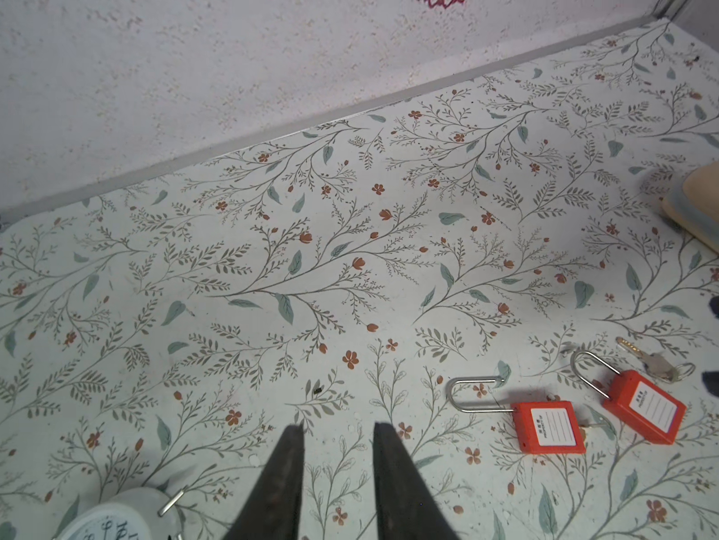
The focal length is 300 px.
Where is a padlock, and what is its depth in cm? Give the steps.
Location: (638, 402)
Edge pixels: (612, 413), (640, 374)
Size in the image = sqrt((640 - 612)^2 + (413 - 374)^2) = 48 px
Real size ≈ 4.2 cm
Distance = focal length * real size / size in the image = 300 * 4.2 / 48 = 26.2 cm
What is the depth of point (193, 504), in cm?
26.9
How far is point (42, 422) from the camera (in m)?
0.305
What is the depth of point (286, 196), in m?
0.411
